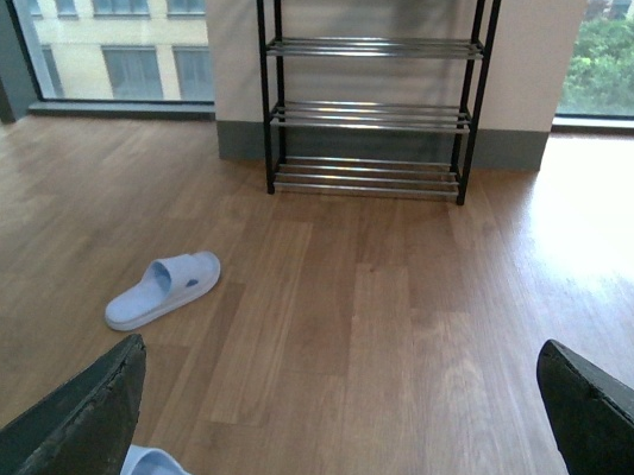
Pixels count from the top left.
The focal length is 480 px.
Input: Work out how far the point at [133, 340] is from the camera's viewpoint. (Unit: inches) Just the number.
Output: 3.7
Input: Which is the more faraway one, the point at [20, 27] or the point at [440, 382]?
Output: point at [20, 27]
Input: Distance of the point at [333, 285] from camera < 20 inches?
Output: nope
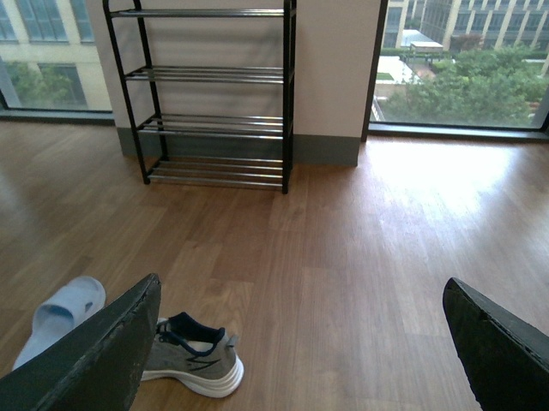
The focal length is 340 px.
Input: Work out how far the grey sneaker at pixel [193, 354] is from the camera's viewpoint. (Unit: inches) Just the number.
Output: 21.9
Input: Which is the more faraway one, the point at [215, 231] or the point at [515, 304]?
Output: point at [215, 231]
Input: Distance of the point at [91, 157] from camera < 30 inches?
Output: nope
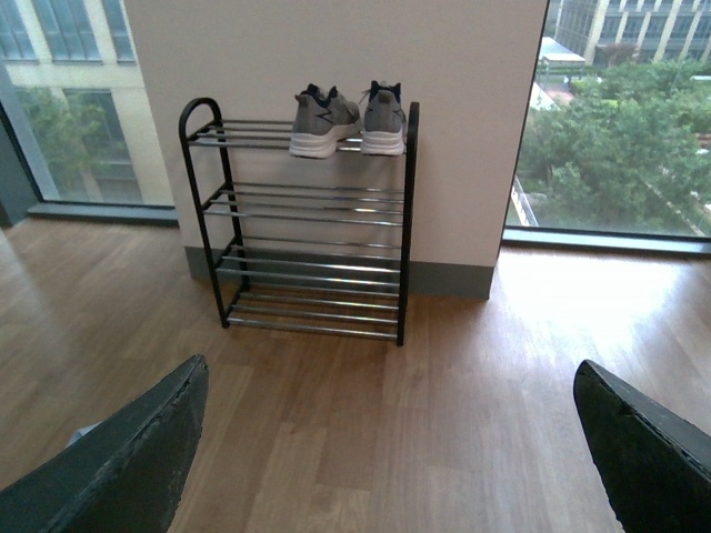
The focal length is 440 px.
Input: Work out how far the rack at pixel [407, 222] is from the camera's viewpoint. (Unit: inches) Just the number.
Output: 39.3
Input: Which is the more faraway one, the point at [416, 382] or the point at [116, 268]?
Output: point at [116, 268]
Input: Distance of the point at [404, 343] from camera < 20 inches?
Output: nope
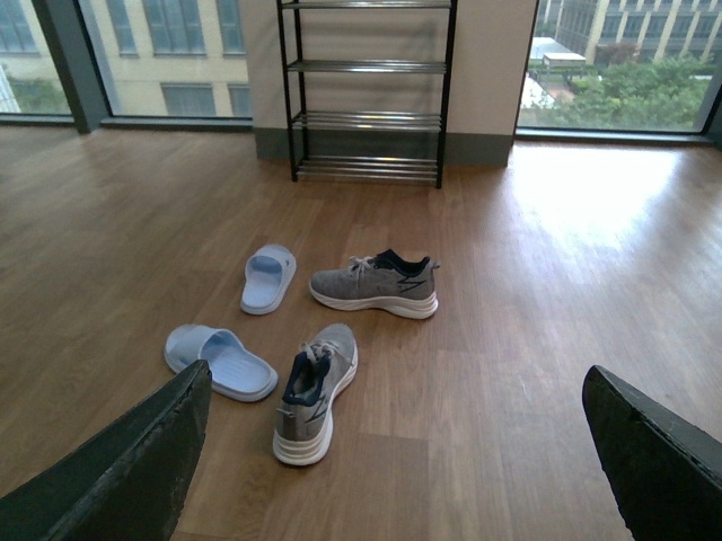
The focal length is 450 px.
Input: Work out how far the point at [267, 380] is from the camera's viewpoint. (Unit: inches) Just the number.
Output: 28.9
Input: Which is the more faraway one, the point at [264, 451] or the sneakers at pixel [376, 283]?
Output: sneakers at pixel [376, 283]
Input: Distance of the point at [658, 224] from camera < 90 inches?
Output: yep
